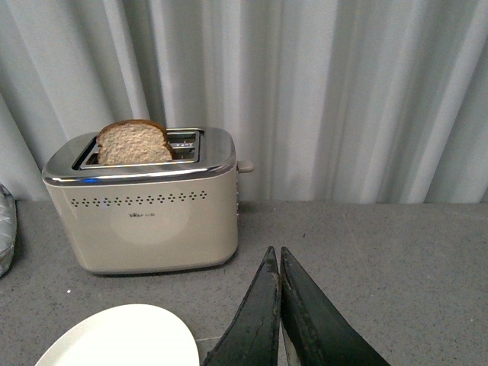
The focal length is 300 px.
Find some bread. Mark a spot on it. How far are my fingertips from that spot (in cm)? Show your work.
Where the fingertips would meet: at (268, 254), depth: about 10.0 cm
Bread: at (131, 141), depth: about 40.4 cm
Forward = object depth - fingertip depth = 40.4 - 10.0 = 30.4 cm
Right of the fingertips: about -15.8 cm
Down from the fingertips: about -8.3 cm
Total distance = sqrt(forward^2 + right^2 + down^2) = sqrt(30.4^2 + (-15.8)^2 + (-8.3)^2) = 35.3 cm
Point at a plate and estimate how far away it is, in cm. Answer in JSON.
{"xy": [131, 335], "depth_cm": 38.1}
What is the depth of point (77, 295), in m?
0.439
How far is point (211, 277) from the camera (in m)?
0.466
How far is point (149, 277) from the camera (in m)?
0.465
